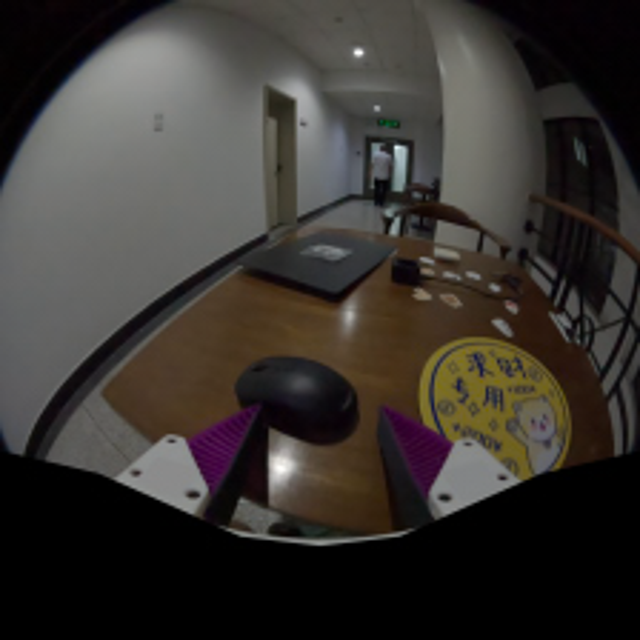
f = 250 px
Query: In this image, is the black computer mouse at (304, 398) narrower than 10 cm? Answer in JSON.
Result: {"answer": true}
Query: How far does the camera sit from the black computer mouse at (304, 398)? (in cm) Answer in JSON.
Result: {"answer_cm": 17.8}
